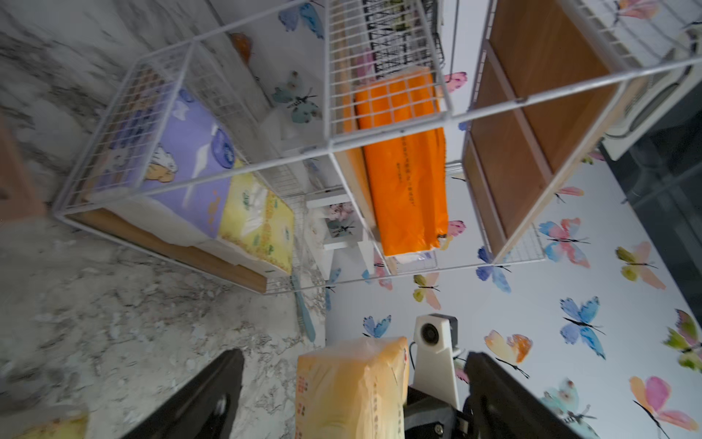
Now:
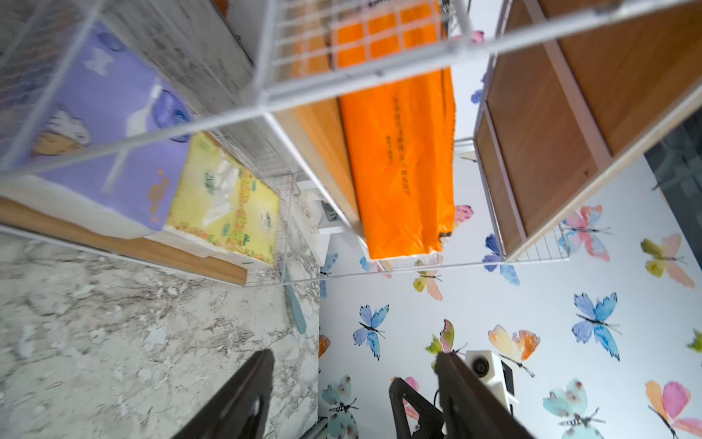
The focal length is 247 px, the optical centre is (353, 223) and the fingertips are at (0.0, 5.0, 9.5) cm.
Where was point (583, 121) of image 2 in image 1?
[535, 151]
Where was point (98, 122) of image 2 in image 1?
[180, 155]
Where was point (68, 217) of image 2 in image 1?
[149, 228]
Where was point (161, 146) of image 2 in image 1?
[216, 172]
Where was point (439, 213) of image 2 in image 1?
[436, 219]
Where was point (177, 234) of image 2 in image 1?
[223, 243]
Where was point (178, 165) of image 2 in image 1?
[226, 187]
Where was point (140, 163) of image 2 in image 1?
[203, 185]
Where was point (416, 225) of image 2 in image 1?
[420, 227]
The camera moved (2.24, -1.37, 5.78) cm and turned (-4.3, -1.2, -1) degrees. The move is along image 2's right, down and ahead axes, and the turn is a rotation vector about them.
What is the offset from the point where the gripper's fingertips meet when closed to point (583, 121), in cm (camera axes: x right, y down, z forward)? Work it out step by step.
Same point in image 1: (535, 151)
Lens distortion: small
Corrected for the turn = (535, 151) rotated by (4.3, 1.2, 1) degrees = (549, 132)
Shift in x = 549 - 583 = -34 px
Pixels from centre = 549 - 353 = 196 px
Depth = (focal length * move right - pixels from centre * move ahead) / shift = (247 * 2.24 - 196 * 5.78) / (-34) = (553.28 - 1132.88) / (-34) = -579.6 / (-34) = 17.0 cm
Right of the camera: about 15.9 cm
Down from the camera: about -6.6 cm
From the fingertips = (right, down, depth) - fingertips = (15.9, -6.6, 17.0) - (0.0, 5.0, 9.5) = (15.9, -11.6, 7.5) cm
Is that point where the fingertips would close? no
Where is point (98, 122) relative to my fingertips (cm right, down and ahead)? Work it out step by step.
Same point in image 1: (180, 155)
Lens distortion: small
Corrected for the turn = (180, 155) rotated by (4.3, 1.2, 1) degrees = (185, 133)
Shift in x = 185 - 98 = 87 px
Pixels from centre = 185 - 353 = -168 px
Depth = (focal length * move right - pixels from centre * move ahead) / shift = (247 * 2.24 - (-168) * 5.78) / 87 = (553.28 - (-971.04)) / 87 = 1524.32 / 87 = 17.5 cm
Right of the camera: about -18.2 cm
Down from the camera: about -6.8 cm
From the fingertips = (right, down, depth) - fingertips = (-18.2, -6.8, 17.5) - (0.0, 5.0, 9.5) = (-18.2, -11.8, 8.0) cm
Is that point where the fingertips would close? no
